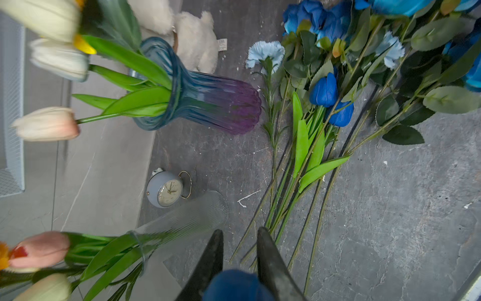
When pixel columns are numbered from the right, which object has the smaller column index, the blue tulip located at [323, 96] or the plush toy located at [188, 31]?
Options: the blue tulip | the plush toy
the blue tulip
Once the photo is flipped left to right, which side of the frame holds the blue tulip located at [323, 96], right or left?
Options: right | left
left
